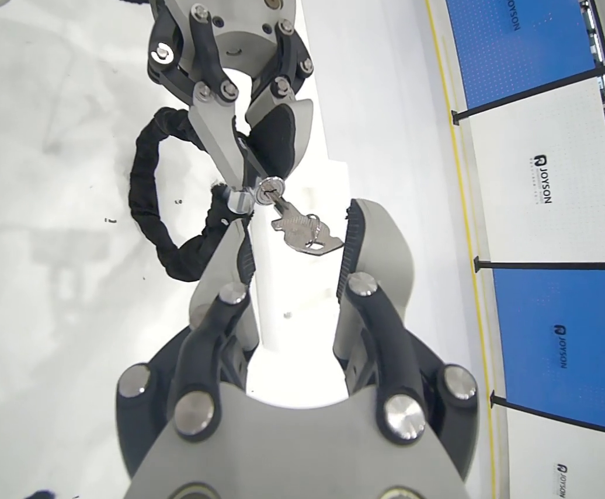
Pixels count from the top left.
How much distance separates the camera from the cylinder at [266, 193]? Give it in metres.
Answer:
0.14 m
Any idea how far the key at [301, 229] is from the cylinder at [266, 193]? Give it in metres.
Answer:
0.04 m
camera to the surface at [467, 288] distance pls
Give it in metres.
Answer:
2.52 m
